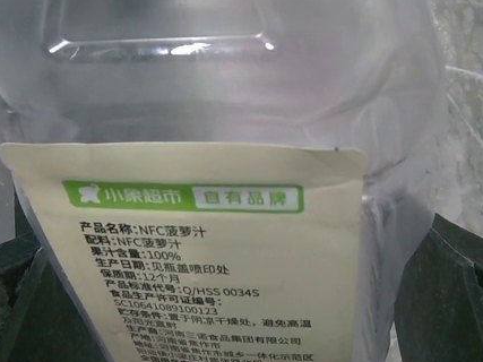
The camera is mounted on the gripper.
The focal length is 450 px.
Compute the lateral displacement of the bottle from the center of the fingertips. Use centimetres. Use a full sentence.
With respect to the gripper tips, the lateral displacement of the bottle is 8.3 cm to the left.
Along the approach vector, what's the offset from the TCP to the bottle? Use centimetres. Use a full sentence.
The forward offset of the bottle from the gripper's fingertips along the approach axis is 18.0 cm.
